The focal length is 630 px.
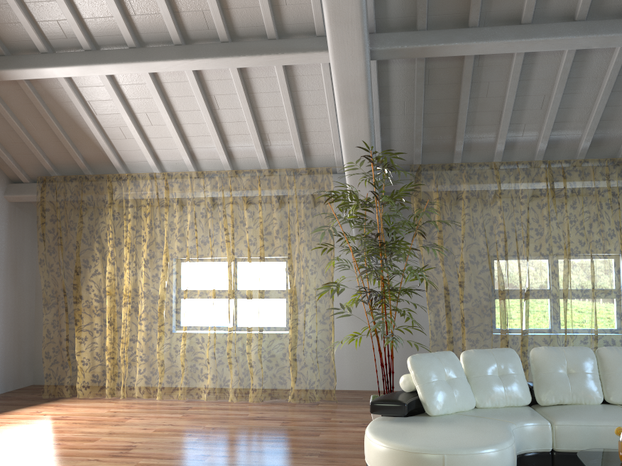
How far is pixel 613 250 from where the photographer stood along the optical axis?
11466 millimetres

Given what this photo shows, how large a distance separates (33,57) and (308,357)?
924 cm

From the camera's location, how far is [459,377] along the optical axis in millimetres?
4482

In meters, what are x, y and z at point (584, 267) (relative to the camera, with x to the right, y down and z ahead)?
(5.04, 0.63, 11.60)

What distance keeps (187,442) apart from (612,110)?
5.00 meters

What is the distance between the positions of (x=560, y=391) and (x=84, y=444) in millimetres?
3728

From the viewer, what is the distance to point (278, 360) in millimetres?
14131

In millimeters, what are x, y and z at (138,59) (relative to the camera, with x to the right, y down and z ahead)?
(-1531, -1540, 5585)

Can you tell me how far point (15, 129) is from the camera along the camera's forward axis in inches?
267

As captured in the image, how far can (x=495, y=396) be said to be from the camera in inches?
178

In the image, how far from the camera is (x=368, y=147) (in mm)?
5359

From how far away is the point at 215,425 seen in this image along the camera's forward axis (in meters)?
5.72

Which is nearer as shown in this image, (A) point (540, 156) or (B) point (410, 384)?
(B) point (410, 384)

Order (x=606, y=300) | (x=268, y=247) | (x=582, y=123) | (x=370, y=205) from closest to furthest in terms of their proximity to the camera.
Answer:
(x=370, y=205)
(x=582, y=123)
(x=606, y=300)
(x=268, y=247)

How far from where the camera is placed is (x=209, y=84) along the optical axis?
20.1 ft

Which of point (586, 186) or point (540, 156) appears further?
point (586, 186)

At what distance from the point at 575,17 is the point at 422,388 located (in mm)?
3273

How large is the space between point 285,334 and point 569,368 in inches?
379

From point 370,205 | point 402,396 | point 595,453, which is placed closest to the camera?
point 595,453

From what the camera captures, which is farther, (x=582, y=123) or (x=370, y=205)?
(x=582, y=123)

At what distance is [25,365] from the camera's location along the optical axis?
314 inches

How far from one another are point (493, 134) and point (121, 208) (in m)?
12.1

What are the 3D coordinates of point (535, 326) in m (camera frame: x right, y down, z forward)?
(4.08, 1.70, 11.42)
